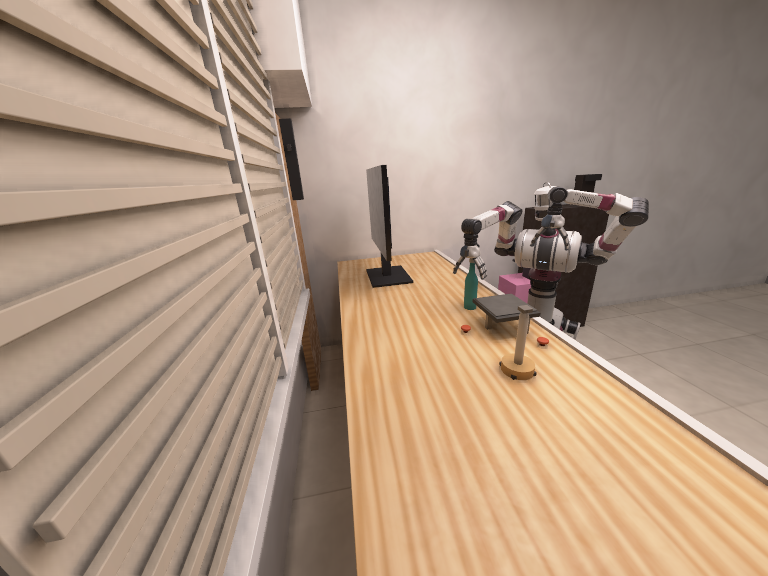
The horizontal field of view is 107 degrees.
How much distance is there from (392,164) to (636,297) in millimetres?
3226

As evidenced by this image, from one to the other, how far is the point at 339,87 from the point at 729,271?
483.4 cm

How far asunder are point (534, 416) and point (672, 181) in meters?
3.487

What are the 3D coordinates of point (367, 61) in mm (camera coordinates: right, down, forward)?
(-121, -1656, 2078)

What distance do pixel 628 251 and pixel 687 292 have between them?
3.815 ft

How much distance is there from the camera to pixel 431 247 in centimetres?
266.5

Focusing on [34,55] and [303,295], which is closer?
[34,55]

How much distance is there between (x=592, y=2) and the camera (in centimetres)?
218.7

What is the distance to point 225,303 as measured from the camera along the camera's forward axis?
0.651 meters

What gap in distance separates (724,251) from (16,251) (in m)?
5.248

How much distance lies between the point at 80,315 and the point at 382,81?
8.002 feet

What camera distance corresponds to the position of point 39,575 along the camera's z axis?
0.243 metres

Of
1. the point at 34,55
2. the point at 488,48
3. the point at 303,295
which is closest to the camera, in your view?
the point at 34,55

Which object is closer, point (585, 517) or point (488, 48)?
point (585, 517)

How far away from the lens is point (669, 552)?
52.8cm

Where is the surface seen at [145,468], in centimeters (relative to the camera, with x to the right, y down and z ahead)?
(-31.4, 23.8, 37.4)

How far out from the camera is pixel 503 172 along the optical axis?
2.532m

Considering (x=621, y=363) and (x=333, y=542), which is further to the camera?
(x=621, y=363)

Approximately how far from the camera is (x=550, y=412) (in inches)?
33.27

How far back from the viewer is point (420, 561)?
0.539 m

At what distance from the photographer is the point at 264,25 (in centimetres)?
132.6

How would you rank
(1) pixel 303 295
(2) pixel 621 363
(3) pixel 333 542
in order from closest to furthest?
(3) pixel 333 542, (1) pixel 303 295, (2) pixel 621 363

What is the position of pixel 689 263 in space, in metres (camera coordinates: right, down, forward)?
(3.505, -0.281, 3.260)
